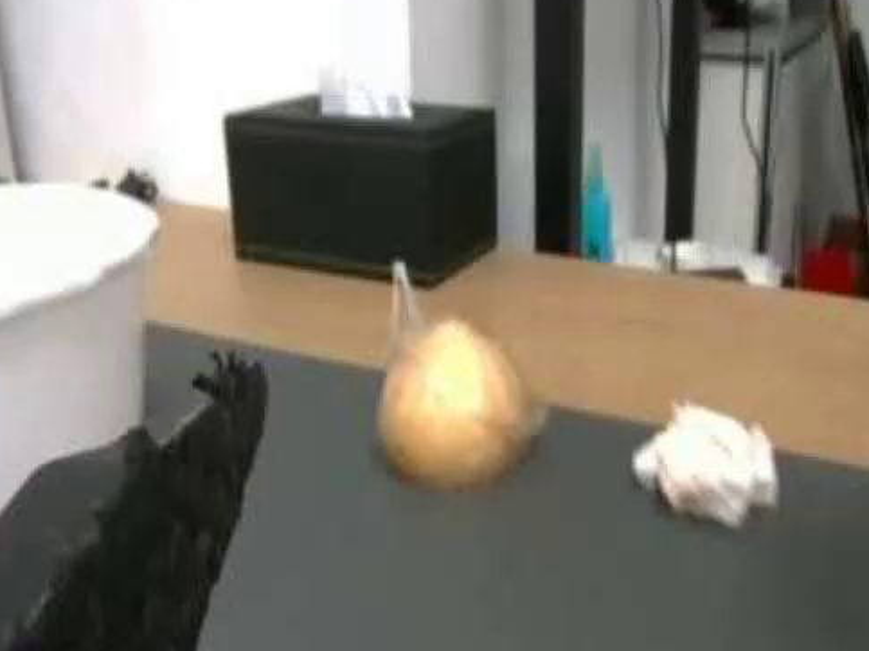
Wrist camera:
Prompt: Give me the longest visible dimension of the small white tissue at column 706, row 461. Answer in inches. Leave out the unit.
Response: 2.7

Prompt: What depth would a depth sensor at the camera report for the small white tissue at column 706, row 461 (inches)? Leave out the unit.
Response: 16.9

